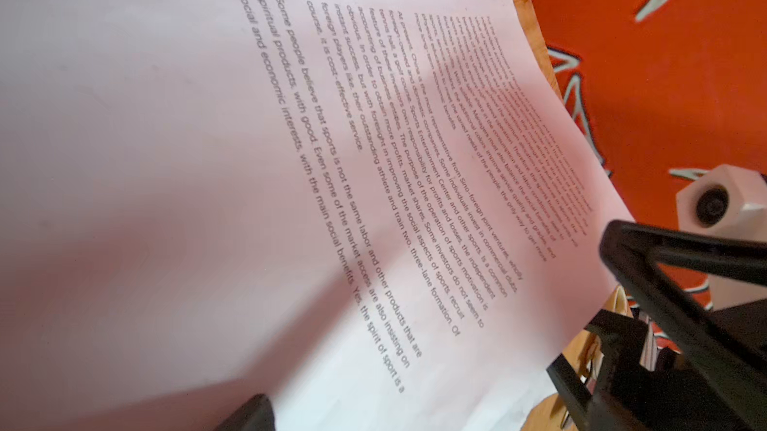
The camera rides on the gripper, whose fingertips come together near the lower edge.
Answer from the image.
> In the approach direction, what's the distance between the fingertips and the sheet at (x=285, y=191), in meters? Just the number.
0.037
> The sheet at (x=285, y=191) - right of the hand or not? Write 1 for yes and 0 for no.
0
